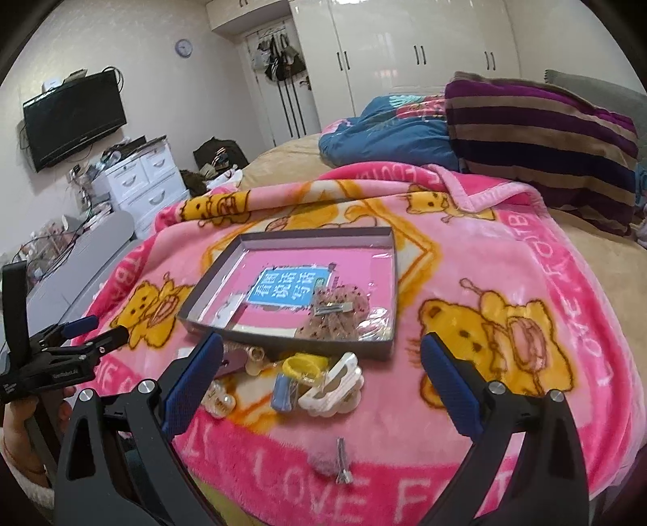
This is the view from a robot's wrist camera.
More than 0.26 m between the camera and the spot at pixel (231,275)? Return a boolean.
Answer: True
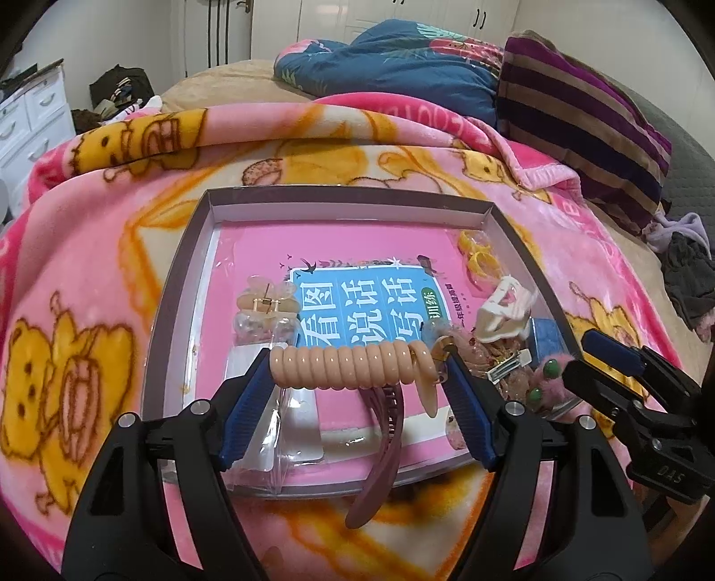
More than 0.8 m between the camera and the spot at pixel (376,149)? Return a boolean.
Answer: False
